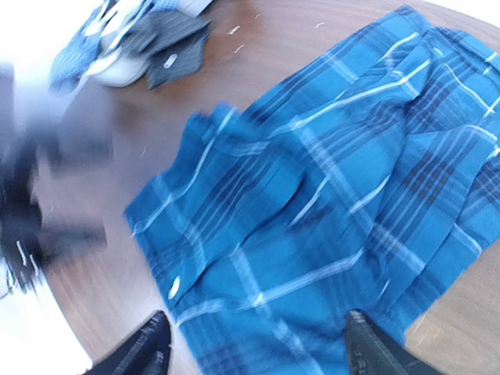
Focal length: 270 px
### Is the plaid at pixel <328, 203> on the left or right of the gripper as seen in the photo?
right

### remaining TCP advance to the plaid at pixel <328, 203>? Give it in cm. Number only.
11.1

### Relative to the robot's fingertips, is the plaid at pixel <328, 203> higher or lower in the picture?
higher

